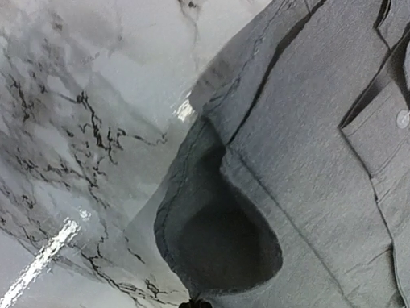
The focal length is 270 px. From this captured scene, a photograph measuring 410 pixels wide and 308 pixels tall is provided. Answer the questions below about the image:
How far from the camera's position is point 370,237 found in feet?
0.622

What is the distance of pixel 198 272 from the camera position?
15.0cm

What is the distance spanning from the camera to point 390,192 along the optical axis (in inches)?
7.12

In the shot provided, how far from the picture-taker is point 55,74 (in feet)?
0.349

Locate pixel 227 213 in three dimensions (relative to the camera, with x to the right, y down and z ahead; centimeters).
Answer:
(1.3, 3.3, 14.9)

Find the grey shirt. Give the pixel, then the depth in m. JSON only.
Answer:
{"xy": [317, 175], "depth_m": 0.158}

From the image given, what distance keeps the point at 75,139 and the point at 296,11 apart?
0.130 metres

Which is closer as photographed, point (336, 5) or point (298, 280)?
point (336, 5)

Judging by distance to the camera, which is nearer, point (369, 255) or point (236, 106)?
point (236, 106)

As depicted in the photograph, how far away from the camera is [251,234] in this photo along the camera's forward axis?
0.157 m

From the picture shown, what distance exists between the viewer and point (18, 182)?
113 mm

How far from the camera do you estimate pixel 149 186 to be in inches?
5.20

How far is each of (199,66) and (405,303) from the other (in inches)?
14.95

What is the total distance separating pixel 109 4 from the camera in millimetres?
105

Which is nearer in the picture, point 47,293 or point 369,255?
point 47,293

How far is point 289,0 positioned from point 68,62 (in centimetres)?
11.5

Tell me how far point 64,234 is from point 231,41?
13.0 cm

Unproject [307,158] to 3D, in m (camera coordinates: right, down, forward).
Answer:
(0.060, 0.002, 0.153)

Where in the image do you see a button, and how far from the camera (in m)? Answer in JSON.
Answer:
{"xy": [402, 120], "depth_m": 0.165}
